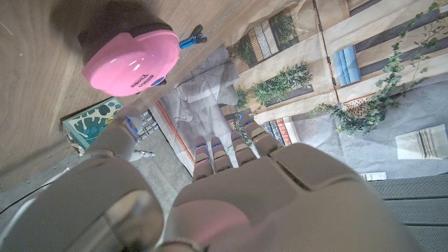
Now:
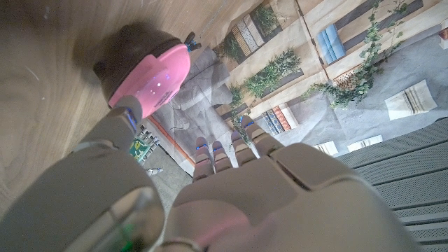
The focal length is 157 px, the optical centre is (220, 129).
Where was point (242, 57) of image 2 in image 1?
[254, 61]
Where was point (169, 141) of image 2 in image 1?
[171, 129]
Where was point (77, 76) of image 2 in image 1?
[59, 41]
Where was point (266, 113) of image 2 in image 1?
[269, 123]
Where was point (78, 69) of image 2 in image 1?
[59, 34]
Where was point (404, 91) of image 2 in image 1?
[419, 131]
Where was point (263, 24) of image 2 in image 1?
[280, 32]
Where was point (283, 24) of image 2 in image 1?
[301, 36]
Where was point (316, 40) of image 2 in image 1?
[332, 59]
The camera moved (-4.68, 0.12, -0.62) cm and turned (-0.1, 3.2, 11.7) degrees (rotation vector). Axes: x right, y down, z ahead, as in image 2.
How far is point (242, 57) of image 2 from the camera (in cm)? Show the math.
In image 1: (254, 61)
Lens distortion: small, but non-square pixels can throw off triangulation
Depth by eye ≈ 69.6 cm
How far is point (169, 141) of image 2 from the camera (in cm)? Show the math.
In image 1: (171, 129)
Lens distortion: small
Without the rotation = (171, 129) rotated by (0.1, -3.2, -11.7) degrees = (162, 140)
Disparity in x = 162 - 169 = -7 px, too small to triangulate
Depth by eye ≈ 115.5 cm
